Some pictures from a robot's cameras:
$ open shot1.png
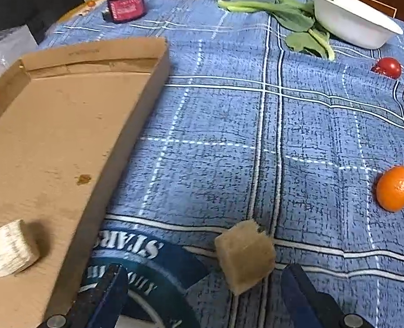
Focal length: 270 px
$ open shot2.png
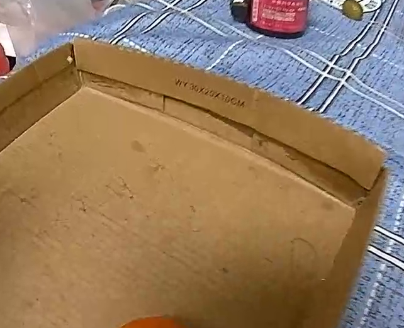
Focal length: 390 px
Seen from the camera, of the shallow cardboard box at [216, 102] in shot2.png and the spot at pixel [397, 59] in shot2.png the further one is the spot at pixel [397, 59] in shot2.png.
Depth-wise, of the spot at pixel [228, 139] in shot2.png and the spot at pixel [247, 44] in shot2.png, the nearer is the spot at pixel [228, 139] in shot2.png.
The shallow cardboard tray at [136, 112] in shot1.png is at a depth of eighteen centimetres.
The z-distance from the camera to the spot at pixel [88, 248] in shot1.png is fourteen centimetres.
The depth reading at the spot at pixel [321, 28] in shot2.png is thirty-five centimetres.
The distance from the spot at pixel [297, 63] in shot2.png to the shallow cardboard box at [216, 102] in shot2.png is twelve centimetres.
